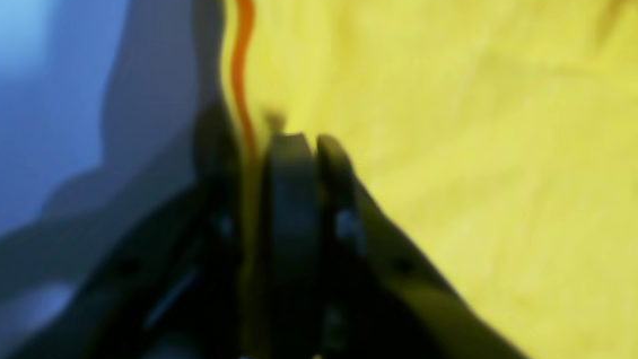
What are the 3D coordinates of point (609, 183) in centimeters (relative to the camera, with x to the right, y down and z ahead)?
(6.9, 0.1, 15.2)

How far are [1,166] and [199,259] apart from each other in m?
0.05

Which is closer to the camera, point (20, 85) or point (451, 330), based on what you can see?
point (451, 330)

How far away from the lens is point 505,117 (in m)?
0.14

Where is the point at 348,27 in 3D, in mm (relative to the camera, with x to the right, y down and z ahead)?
(6, -31, 125)

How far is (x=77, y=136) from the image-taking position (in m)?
0.12

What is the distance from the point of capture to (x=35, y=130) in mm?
112

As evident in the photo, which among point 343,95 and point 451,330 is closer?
point 451,330

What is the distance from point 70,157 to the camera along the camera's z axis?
115 millimetres

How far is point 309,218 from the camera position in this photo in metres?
0.09

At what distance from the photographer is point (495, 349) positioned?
2.78 inches

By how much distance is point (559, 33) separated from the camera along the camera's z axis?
0.14 meters

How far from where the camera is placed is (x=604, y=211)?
15.3 centimetres

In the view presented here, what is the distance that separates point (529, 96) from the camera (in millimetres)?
141

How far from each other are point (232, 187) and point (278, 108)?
27 mm

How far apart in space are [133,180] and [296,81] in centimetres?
3.8

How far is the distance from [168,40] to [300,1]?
0.089 feet

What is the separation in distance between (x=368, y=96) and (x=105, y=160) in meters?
0.05

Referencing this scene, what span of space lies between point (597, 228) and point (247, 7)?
3.86 inches

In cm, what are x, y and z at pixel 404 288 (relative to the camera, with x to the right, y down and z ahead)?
(1.1, 1.4, 7.9)
